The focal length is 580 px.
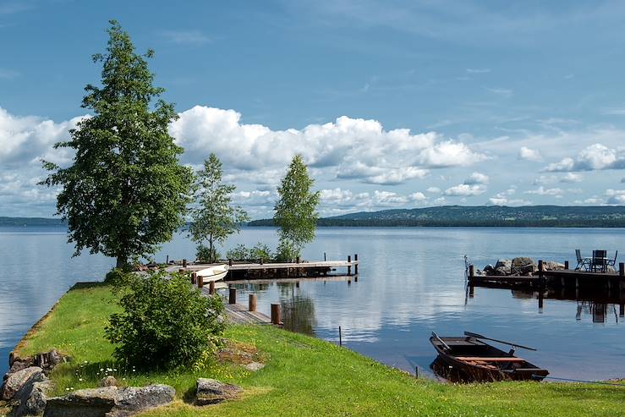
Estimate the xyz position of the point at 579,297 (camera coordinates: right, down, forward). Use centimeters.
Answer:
(2244, 746, 4859)

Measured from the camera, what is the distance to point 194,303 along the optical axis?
15.6 m

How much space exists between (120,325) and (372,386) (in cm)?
677

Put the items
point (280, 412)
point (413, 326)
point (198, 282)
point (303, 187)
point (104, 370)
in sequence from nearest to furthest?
point (280, 412)
point (104, 370)
point (413, 326)
point (198, 282)
point (303, 187)

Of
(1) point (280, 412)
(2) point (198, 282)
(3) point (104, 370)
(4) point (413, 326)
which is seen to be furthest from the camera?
(2) point (198, 282)

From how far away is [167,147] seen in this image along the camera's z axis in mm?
38156

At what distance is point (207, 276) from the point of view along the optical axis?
164 ft

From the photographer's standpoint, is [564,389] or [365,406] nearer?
[365,406]

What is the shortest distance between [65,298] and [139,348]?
63.6 feet

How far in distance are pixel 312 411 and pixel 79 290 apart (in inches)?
1056

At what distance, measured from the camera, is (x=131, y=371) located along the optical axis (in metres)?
15.1

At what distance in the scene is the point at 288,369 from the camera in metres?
15.7

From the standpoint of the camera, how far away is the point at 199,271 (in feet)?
164

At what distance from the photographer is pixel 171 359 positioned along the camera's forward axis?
15102mm

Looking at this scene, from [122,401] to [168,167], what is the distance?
26.4m

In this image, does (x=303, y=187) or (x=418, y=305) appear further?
(x=303, y=187)

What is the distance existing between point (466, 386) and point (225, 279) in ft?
144

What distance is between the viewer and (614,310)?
4072 centimetres

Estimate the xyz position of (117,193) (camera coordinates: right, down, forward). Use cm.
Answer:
(-1220, -95, 3628)

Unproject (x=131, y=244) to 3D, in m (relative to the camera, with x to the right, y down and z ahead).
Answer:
(-11.98, 2.35, 38.31)

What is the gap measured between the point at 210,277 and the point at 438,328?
2414 cm

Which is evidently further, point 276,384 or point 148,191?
point 148,191

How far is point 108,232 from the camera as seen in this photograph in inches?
1454
